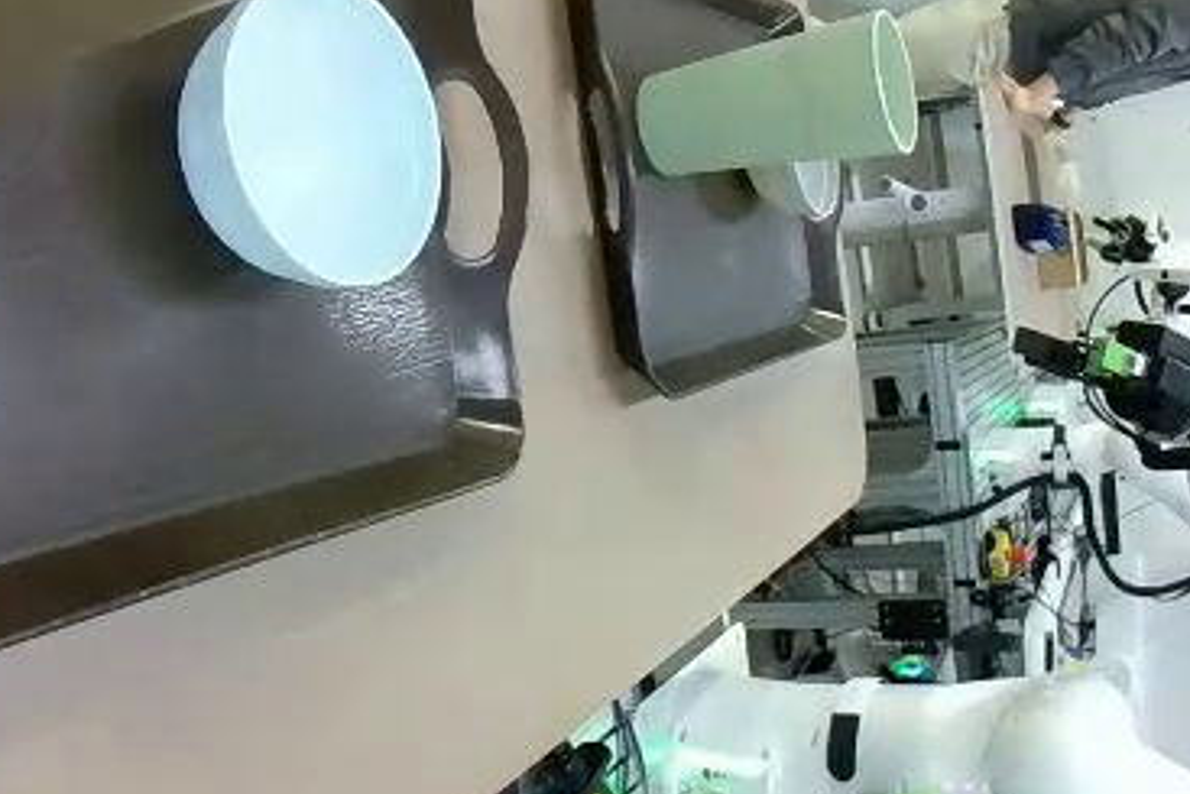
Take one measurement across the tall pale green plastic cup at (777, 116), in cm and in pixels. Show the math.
Actual size ~ 7.2 cm
Endpoints: (770, 44), (782, 164)
Apparent size = sqrt((782 - 770)**2 + (164 - 44)**2) = 121 px
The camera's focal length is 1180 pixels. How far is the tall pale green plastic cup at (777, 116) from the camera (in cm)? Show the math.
Depth = focal length * actual size / apparent size = 1180 * 7.2 / 121 = 70.2 cm
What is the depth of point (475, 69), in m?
0.52
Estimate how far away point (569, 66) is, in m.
0.65
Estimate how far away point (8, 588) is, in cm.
31.3
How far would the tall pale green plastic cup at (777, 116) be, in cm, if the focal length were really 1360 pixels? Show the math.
Depth = focal length * actual size / apparent size = 1360 * 7.2 / 121 = 80.9 cm
